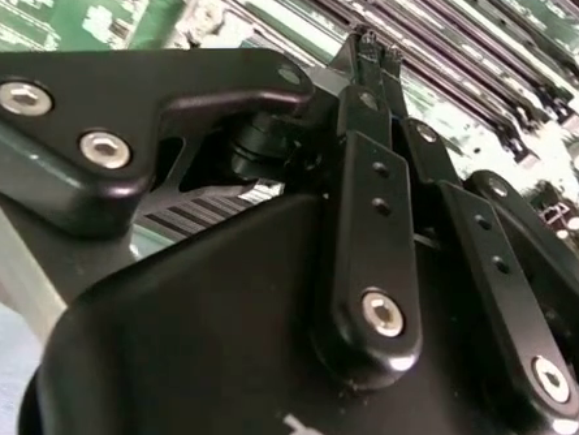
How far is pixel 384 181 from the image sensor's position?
0.315 feet

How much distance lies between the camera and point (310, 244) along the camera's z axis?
8.6 centimetres

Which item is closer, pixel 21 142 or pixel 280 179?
pixel 21 142

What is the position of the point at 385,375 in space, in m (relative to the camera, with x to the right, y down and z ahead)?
(0.013, 0.020, 0.067)

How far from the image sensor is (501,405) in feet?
0.243

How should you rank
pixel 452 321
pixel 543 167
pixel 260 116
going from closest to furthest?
pixel 452 321 → pixel 260 116 → pixel 543 167

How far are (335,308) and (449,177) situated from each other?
63 mm

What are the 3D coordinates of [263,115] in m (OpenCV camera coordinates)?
(-0.006, -0.022, 0.112)

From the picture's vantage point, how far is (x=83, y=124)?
7.9cm

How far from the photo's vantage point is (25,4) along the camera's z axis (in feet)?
0.577

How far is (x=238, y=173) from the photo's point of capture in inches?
4.56

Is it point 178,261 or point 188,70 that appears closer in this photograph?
point 178,261

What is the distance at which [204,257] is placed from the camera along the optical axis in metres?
0.075

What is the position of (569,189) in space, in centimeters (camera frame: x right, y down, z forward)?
(11.7, -1.2, 20.8)

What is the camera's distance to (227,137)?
4.53 inches

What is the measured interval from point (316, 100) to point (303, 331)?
7.0 cm

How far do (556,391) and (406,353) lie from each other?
25 millimetres

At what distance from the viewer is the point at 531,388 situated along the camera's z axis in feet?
0.233

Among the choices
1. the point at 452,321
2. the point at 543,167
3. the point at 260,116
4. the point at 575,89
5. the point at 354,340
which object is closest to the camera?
the point at 354,340

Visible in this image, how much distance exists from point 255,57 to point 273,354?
0.074 meters

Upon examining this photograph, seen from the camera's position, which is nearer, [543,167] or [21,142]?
[21,142]
